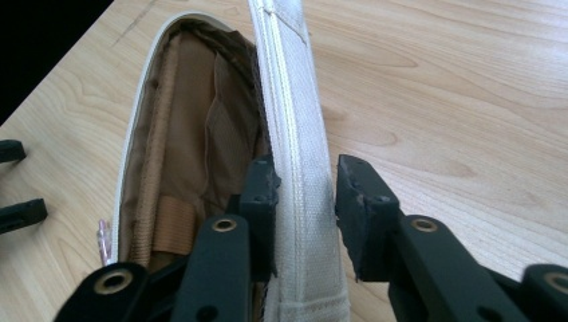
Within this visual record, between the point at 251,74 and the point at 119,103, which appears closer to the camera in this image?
the point at 251,74

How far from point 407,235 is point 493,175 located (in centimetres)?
15.0

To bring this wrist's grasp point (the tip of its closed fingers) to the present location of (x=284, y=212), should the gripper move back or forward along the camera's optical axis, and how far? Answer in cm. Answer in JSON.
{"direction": "back", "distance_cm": 2.9}

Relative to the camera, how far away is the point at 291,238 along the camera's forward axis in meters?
0.08

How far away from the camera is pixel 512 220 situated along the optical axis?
0.546 ft

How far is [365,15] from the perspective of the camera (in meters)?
0.26

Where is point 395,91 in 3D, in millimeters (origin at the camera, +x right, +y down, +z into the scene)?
(85, -52, 219)

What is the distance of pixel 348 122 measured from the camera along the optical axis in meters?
0.22

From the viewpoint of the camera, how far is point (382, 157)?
7.99 inches

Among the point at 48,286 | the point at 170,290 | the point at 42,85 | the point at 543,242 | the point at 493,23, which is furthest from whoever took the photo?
the point at 42,85

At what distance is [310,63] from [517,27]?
187mm

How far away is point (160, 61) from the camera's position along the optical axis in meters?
0.15

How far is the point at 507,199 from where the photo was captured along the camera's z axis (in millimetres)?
171

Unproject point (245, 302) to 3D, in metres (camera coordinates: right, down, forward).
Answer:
(-0.006, 0.024, 0.049)

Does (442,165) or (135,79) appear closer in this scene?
(442,165)

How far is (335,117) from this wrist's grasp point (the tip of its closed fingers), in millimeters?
125

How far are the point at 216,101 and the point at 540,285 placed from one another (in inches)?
6.83

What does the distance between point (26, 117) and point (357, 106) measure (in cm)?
39.5

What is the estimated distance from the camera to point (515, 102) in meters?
0.19

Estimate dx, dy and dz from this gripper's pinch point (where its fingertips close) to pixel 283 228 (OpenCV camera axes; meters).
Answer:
(-0.009, 0.013, -0.030)

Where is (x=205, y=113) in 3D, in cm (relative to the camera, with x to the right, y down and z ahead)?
(-4.8, -2.9, 18.2)

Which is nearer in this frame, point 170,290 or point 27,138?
point 170,290

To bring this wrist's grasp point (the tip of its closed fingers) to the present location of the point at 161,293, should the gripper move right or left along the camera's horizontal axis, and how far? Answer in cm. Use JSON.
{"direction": "left", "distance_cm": 3.6}

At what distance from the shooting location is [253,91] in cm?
23.1

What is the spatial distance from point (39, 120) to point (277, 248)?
398mm

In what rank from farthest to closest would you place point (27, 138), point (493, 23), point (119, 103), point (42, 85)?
point (42, 85), point (27, 138), point (119, 103), point (493, 23)
